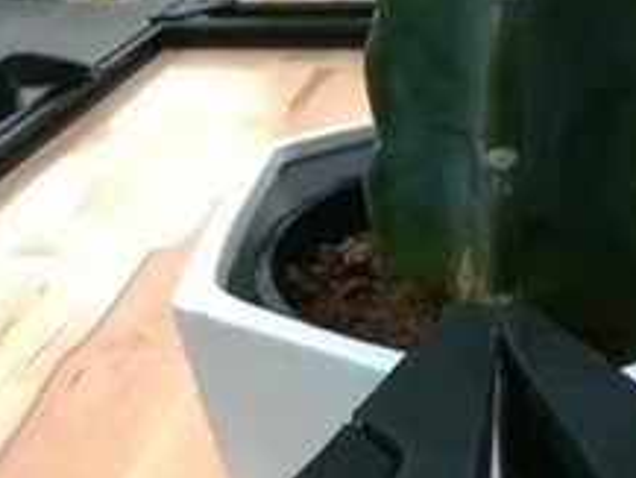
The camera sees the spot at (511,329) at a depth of 96 mm.
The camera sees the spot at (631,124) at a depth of 163 mm.
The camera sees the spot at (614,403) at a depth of 77 mm.
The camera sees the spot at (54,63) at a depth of 678 mm.
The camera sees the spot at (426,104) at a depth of 186 mm.
